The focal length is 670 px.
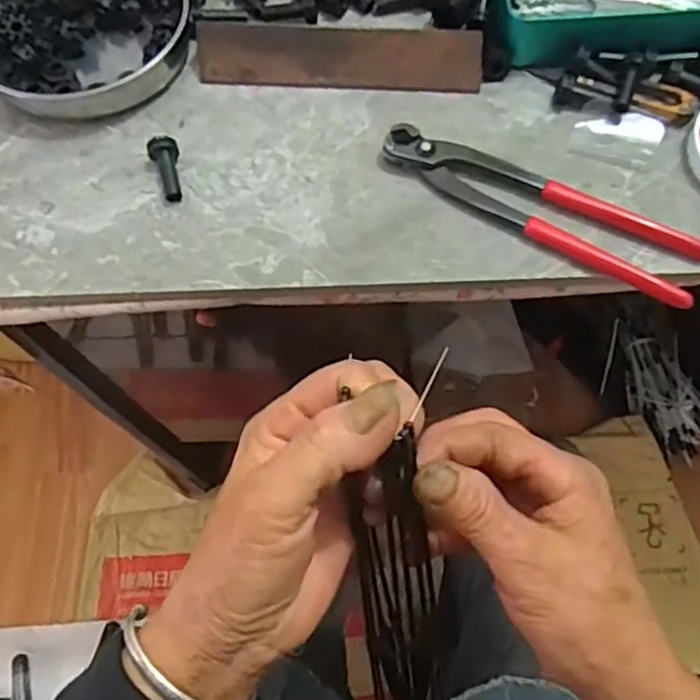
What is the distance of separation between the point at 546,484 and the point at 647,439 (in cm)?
94.5

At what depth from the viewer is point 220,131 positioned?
437mm

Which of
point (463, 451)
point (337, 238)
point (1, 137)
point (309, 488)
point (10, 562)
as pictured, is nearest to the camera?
point (309, 488)

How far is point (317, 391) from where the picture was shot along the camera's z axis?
0.866 ft

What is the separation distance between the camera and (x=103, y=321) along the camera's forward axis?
123.2 centimetres

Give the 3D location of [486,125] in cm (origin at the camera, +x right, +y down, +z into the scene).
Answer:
(8.8, -14.5, 42.5)

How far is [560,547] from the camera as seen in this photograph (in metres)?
0.245

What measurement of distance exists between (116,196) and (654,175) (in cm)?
33.3

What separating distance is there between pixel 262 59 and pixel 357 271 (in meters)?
0.173

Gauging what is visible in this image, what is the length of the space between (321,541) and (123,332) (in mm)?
1052

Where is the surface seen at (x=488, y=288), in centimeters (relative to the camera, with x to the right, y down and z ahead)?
(8.3, -3.7, 39.5)

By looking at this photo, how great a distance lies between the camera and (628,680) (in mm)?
234

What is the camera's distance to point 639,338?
3.829 feet

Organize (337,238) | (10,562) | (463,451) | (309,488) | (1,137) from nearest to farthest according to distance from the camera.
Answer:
1. (309,488)
2. (463,451)
3. (337,238)
4. (1,137)
5. (10,562)

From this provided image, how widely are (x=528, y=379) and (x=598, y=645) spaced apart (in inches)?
38.13

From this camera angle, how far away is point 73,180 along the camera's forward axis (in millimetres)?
427

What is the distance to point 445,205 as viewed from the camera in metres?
0.401

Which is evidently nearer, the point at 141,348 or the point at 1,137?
the point at 1,137

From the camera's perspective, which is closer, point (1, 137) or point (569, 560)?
point (569, 560)

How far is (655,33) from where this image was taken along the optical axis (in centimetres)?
42.4

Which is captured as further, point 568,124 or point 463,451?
point 568,124

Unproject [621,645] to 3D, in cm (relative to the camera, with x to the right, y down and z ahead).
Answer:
(9.8, 10.7, 23.3)

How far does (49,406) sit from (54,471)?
11.6 centimetres
